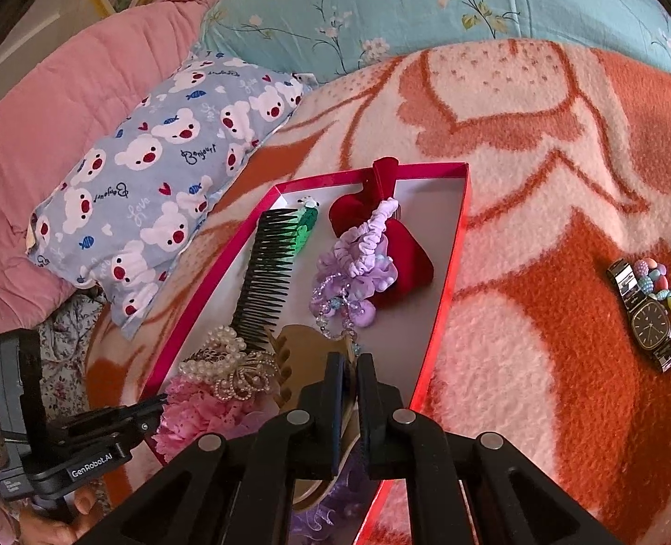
Prompt: Find the depth of the spot at x=132, y=226.
Response: 0.324 metres

Prompt: How far is the spot at x=424, y=419 from me, looking through this camera?
Response: 0.072 metres

Prompt: Is the spot at x=472, y=328 nearer the camera than the spot at x=408, y=461 is?
Response: no

Prompt: Determine the distance from the spot at x=408, y=461 to the spot at x=495, y=193.
Response: 0.211 metres

